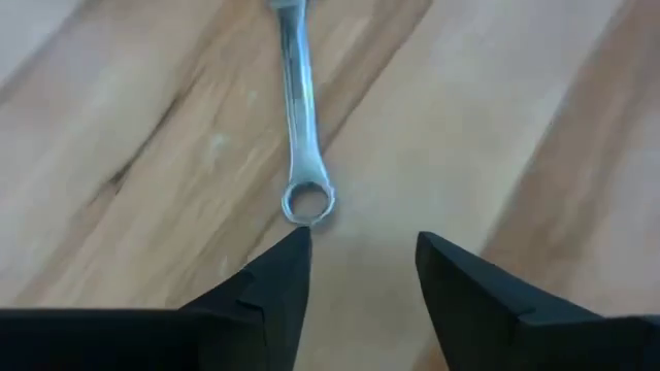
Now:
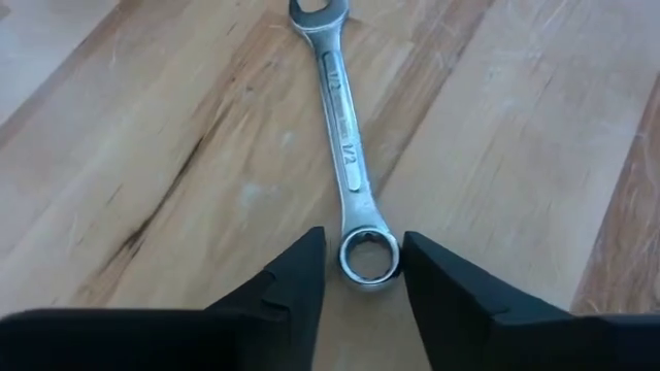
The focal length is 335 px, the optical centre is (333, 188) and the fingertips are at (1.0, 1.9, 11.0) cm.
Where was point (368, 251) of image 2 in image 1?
[310, 195]
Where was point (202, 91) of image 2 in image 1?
[183, 51]
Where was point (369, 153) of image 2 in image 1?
[322, 111]
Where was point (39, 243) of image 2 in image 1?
[38, 179]
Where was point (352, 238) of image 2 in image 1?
[295, 187]
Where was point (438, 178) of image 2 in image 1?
[381, 134]
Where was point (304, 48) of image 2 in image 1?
[271, 20]
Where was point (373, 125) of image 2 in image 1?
[329, 87]
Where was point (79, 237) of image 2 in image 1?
[72, 175]
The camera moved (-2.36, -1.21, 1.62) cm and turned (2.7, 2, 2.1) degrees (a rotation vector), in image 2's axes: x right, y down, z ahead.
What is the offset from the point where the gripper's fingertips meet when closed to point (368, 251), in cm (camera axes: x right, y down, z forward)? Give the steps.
In image 1: (310, 195)
Lens distortion: small
Corrected for the turn = (310, 195) rotated by (-2.7, -2, -2.1) degrees = (299, 212)
Shift in x = 299 - 368 = -69 px
Pixels from centre = 299 - 333 = -34 px
Depth = (focal length * move right - pixels from centre * move ahead) / shift = (335 * (-2.36) - (-34) * 1.62) / (-69) = (-790.6 - (-55.08)) / (-69) = -735.52 / (-69) = 10.7 cm
Right of the camera = (x - centre x) * depth / focal length = (368 - 333) * 10.7 / 335 = 1.1 cm
Down from the camera = (y - centre y) * depth / focal length = (251 - 188) * 10.7 / 335 = 2.0 cm
Offset = (right, down, depth) - fingertips = (1.1, 2.0, 10.7) - (1.0, 1.9, 11.0) = (0.1, 0.1, -0.3) cm
Is that point where the fingertips would close? yes
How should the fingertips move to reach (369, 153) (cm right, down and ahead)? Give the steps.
In image 1: (322, 111)
Lens distortion: small
Corrected for the turn = (322, 111) rotated by (-2.7, -2, -2.1) degrees = (308, 128)
Shift in x = 308 - 369 = -61 px
Pixels from centre = 308 - 333 = -25 px
Depth = (focal length * move right - pixels from centre * move ahead) / shift = (335 * (-2.36) - (-25) * 1.62) / (-61) = (-790.6 - (-40.5)) / (-61) = -750.1 / (-61) = 12.3 cm
Right of the camera = (x - centre x) * depth / focal length = (369 - 333) * 12.3 / 335 = 1.3 cm
Down from the camera = (y - centre y) * depth / focal length = (153 - 188) * 12.3 / 335 = -1.3 cm
Offset = (right, down, depth) - fingertips = (1.3, -1.3, 12.3) - (1.0, 1.9, 11.0) = (0.3, -3.2, 1.3) cm
Is that point where the fingertips would close? no
